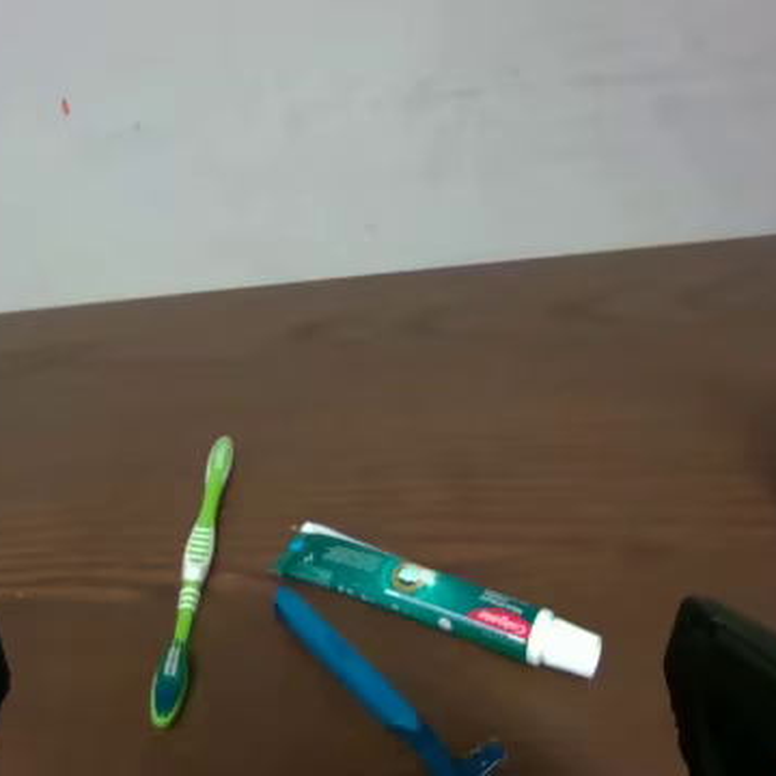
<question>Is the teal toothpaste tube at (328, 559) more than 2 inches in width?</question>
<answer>No</answer>
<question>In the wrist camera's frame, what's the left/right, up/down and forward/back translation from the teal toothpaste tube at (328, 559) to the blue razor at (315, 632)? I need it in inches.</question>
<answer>0.2 inches left, 0.8 inches down, 1.4 inches back</answer>
